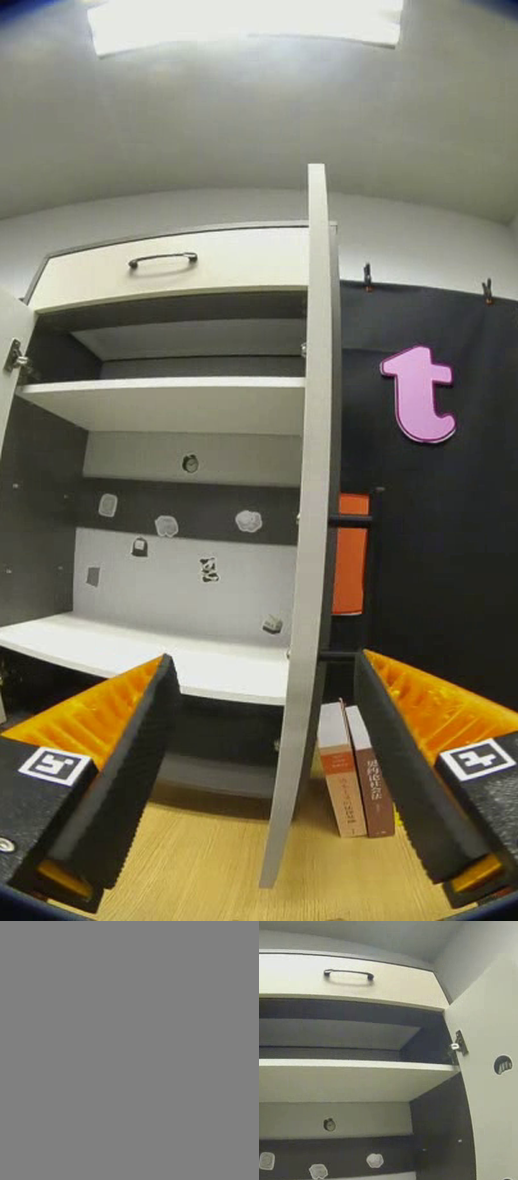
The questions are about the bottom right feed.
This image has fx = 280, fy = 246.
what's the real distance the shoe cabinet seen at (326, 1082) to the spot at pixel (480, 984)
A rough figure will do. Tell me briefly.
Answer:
About 136 mm, straight-line.
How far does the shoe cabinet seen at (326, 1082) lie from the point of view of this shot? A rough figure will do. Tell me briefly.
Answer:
It's 188 mm away.
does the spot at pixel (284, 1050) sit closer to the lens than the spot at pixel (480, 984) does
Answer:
nope
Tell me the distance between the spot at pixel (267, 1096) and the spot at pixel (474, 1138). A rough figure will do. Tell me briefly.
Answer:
Looks like 157 mm.
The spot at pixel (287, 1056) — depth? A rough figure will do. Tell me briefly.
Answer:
Close to 238 mm.
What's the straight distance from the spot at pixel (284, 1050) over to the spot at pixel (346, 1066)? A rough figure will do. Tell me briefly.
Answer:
Somewhere around 98 mm.
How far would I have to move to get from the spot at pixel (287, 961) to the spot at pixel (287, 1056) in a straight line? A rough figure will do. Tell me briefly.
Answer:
Around 97 mm.
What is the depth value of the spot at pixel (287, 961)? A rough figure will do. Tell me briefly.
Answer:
Somewhere near 194 mm.
